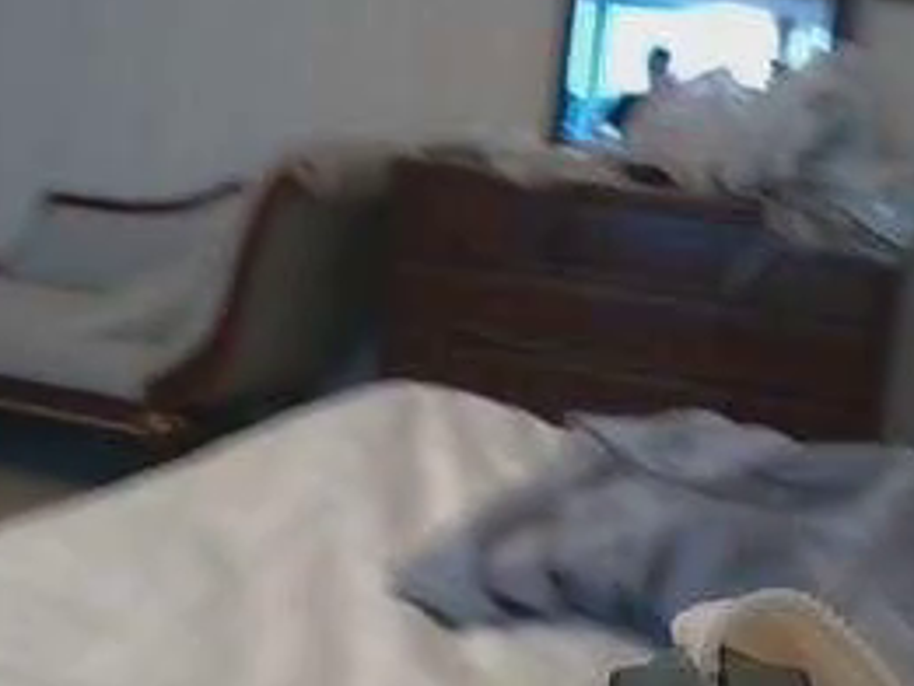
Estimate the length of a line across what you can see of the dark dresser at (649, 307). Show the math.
Real size ~ 113.5 cm
Edge pixels: (389, 270), (891, 342)
Apparent size = sqrt((891 - 389)**2 + (342 - 270)**2) = 507 px
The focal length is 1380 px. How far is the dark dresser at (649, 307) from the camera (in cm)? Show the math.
Distance = focal length * real size / apparent size = 1380 * 113.5 / 507 = 308.9 cm
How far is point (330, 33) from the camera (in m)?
3.61
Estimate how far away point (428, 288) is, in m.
3.12
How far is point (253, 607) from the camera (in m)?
0.88
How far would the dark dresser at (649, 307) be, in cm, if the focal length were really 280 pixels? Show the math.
Distance = focal length * real size / apparent size = 280 * 113.5 / 507 = 62.7 cm
